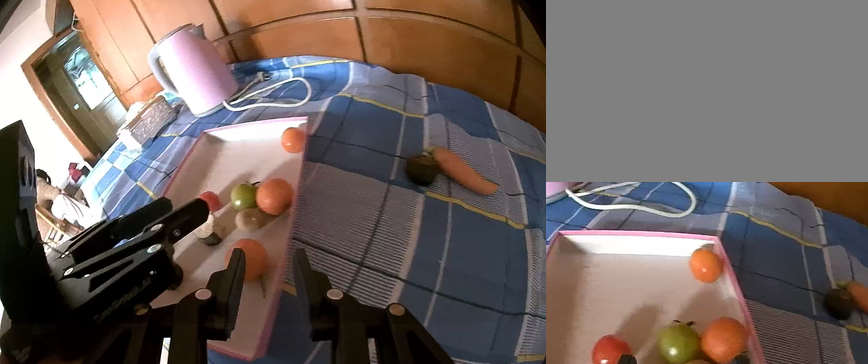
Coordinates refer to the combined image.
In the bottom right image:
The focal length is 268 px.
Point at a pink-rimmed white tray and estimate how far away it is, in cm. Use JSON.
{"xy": [641, 239], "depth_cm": 29.0}
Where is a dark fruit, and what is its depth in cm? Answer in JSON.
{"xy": [838, 303], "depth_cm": 27.2}
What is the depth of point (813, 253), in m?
0.368
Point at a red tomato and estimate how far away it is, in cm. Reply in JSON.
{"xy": [609, 351], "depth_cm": 18.5}
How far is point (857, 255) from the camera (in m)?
0.382
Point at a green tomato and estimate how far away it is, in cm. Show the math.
Pixel: (678, 344)
Opposite edges: (669, 324), (688, 362)
Size in pixels = sqrt((688 - 669)**2 + (362 - 324)**2) = 42 px
True size ~ 3.2 cm
Depth = focal length * true size / size in pixels = 268 * 3.2 / 42 = 20.4 cm
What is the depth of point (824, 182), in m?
0.458
